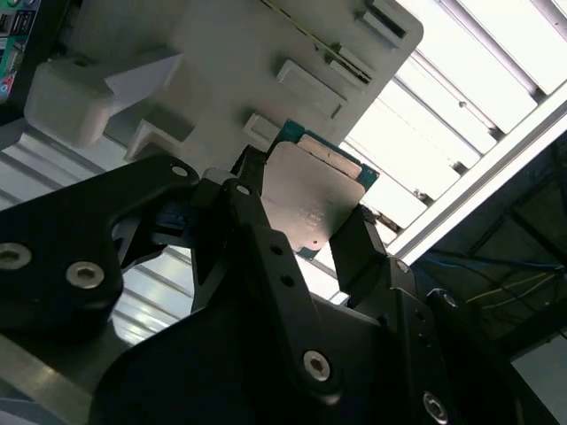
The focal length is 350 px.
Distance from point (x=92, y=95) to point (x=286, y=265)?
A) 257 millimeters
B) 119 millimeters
B
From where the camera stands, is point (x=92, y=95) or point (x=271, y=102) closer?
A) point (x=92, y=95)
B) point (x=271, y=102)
A
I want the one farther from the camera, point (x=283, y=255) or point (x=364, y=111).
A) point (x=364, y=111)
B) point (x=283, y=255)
A
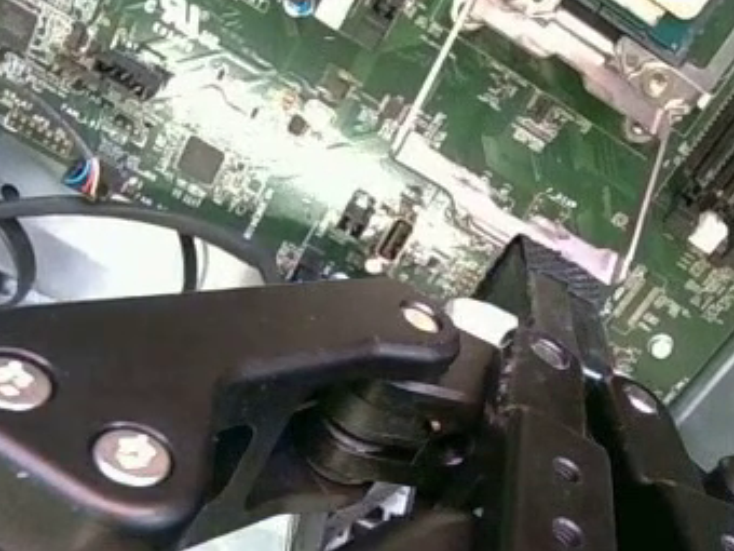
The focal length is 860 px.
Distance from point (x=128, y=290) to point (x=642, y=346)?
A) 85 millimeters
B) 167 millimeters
B
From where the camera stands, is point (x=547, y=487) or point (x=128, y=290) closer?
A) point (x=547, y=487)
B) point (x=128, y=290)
A
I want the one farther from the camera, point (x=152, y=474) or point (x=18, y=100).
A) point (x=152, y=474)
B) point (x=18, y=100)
B
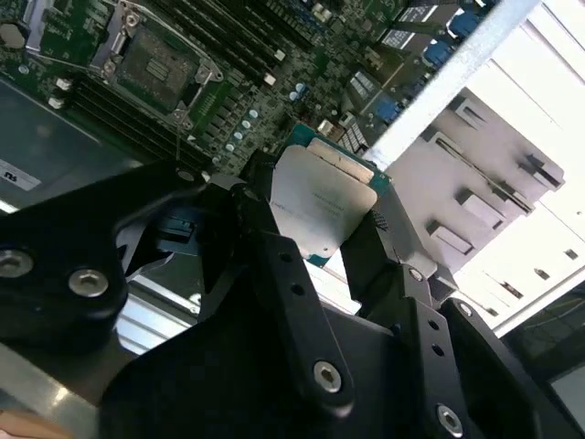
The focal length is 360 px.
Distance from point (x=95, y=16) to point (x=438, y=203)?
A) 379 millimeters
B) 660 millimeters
A
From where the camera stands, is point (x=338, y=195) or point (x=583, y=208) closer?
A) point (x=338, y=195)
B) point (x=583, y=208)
A
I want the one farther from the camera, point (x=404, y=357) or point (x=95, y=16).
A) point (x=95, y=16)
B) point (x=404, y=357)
A
